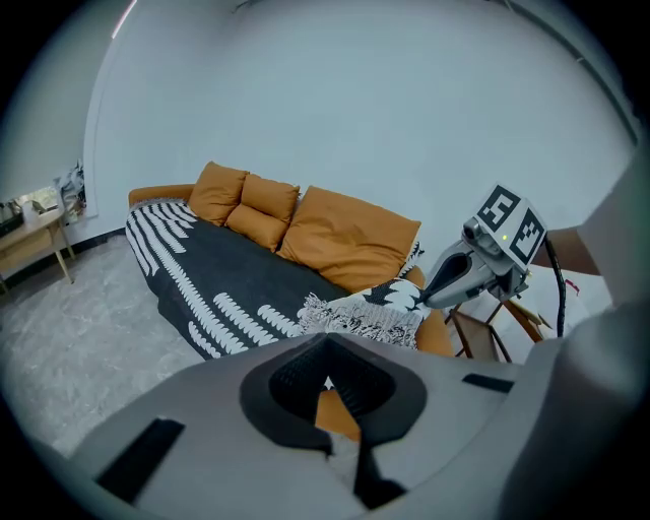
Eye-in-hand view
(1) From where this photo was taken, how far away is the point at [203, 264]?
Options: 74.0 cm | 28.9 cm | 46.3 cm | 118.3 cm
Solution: 46.3 cm
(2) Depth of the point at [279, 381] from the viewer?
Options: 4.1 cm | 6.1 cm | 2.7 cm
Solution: 6.1 cm
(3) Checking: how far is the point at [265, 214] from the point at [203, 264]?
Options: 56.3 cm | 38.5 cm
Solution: 38.5 cm
